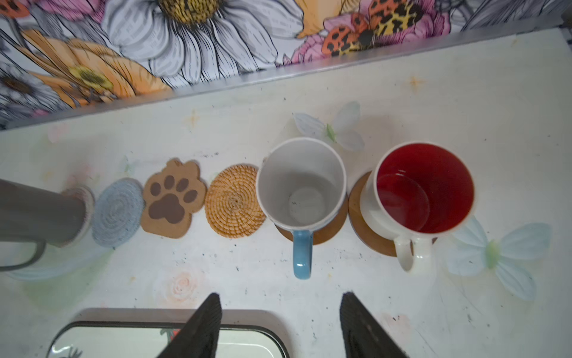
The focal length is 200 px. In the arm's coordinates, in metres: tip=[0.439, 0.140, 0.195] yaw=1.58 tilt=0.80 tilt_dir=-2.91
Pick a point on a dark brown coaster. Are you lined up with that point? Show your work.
Dark brown coaster: pixel (324, 234)
Going straight down, the gripper lands at: (300, 281)
Gap right in the image ≈ 0.024 m
Gap up in the image ≈ 0.047 m
Image right, in the arm's axes = (cos(yaw), sin(yaw)) = (cos(1.58), sin(1.58)) = (-0.009, 1.000)
Image up, in the arm's axes = (-sin(yaw), cos(yaw)) = (-1.000, -0.009)
Move = gap right · image right + gap up · image up = 0.024 · (-0.009, 1.000) + 0.047 · (-1.000, -0.009) = (-0.047, 0.024) m
Target = tip + move = (0.439, 0.140) + (-0.047, 0.024) = (0.392, 0.164) m
Distance to move = √((-0.047)² + 0.024²) = 0.053 m
Lined up (within 0.02 m)? 0.053 ≥ 0.02, so no
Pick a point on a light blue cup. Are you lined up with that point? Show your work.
Light blue cup: pixel (290, 175)
Going straight down, the gripper lands at: (300, 281)
Gap right in the image ≈ -0.011 m
Gap up in the image ≈ 0.107 m
Image right, in the arm's axes = (cos(yaw), sin(yaw)) = (cos(1.58), sin(1.58)) = (-0.009, 1.000)
Image up, in the arm's axes = (-sin(yaw), cos(yaw)) = (-1.000, -0.009)
Move = gap right · image right + gap up · image up = -0.011 · (-0.009, 1.000) + 0.107 · (-1.000, -0.009) = (-0.107, -0.012) m
Target = tip + move = (0.439, 0.140) + (-0.107, -0.012) = (0.332, 0.128) m
Distance to move = √((-0.107)² + (-0.012)²) = 0.108 m
Lined up (within 0.02 m)? 0.108 ≥ 0.02, so no
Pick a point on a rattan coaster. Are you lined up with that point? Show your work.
Rattan coaster: pixel (235, 215)
Going straight down, the gripper lands at: (300, 281)
Gap right in the image ≈ -0.105 m
Gap up in the image ≈ 0.076 m
Image right, in the arm's axes = (cos(yaw), sin(yaw)) = (cos(1.58), sin(1.58)) = (-0.009, 1.000)
Image up, in the arm's axes = (-sin(yaw), cos(yaw)) = (-1.000, -0.009)
Move = gap right · image right + gap up · image up = -0.105 · (-0.009, 1.000) + 0.076 · (-1.000, -0.009) = (-0.075, -0.106) m
Target = tip + move = (0.439, 0.140) + (-0.075, -0.106) = (0.364, 0.034) m
Distance to move = √((-0.075)² + (-0.106)²) = 0.130 m
Lined up (within 0.02 m)? 0.130 ≥ 0.02, so no
